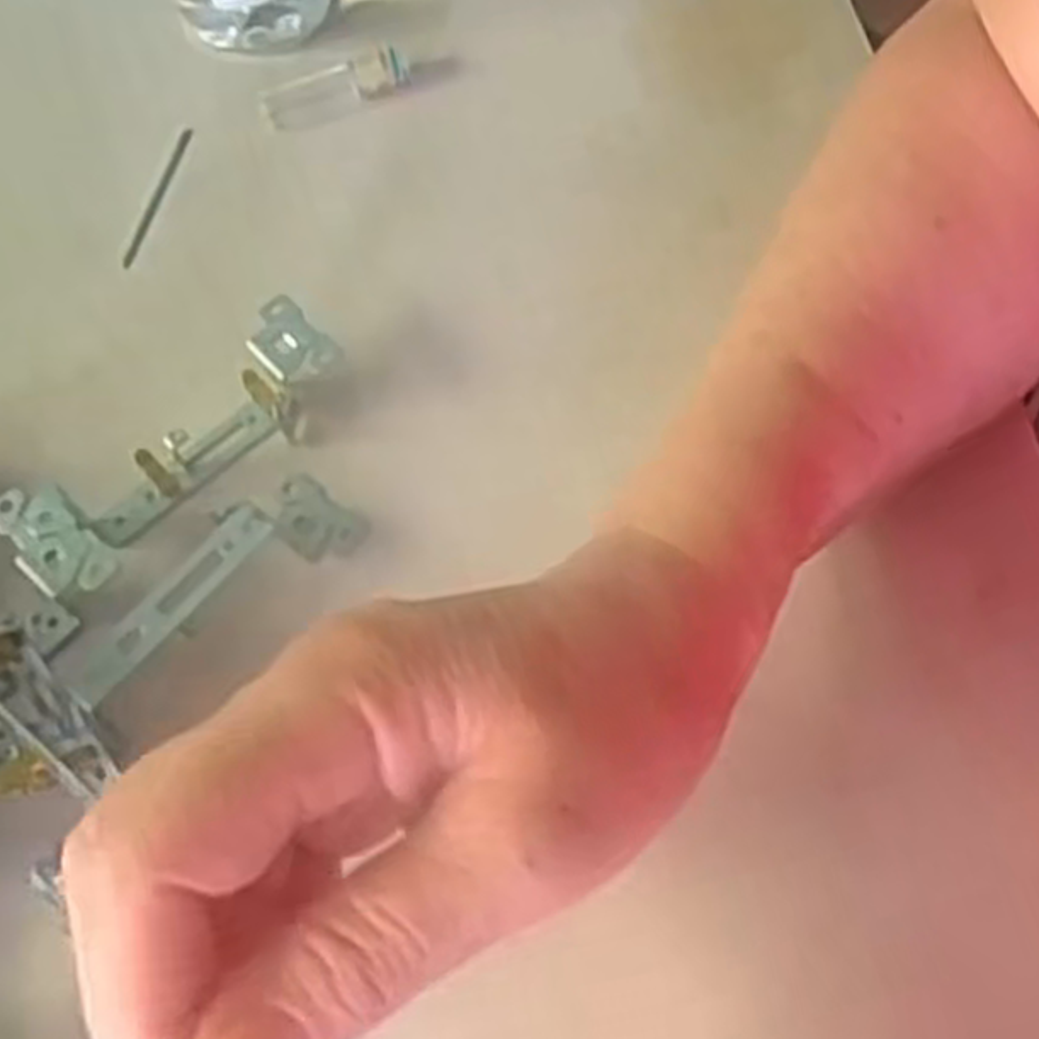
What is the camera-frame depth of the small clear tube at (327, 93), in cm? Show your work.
Opposite edges: (266, 117), (410, 60)
Physical size across the line of sight ≈ 5.6 cm
Size in the image = √((410 − 266)² + (117 − 60)²) = 155 px
Focal length ≈ 1280 px
Distance from the camera = focal length × physical size / size in the image = 1280 × 5.6 / 155 = 46.2 cm
